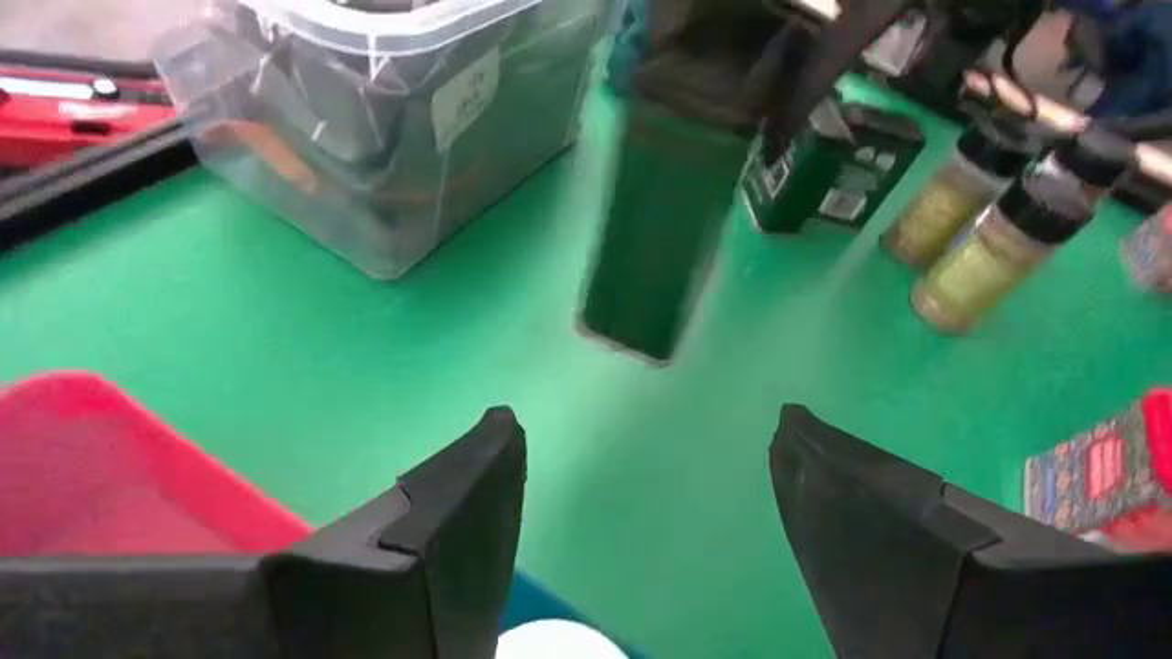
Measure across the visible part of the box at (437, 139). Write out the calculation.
Real span ≈ 23.1 cm
Opposite edges: (196, 139), (574, 139)
Apparent span = 574 - 196 = 378 px
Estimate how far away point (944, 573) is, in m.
0.060
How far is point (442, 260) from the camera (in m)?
0.346
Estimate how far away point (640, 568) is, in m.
0.261
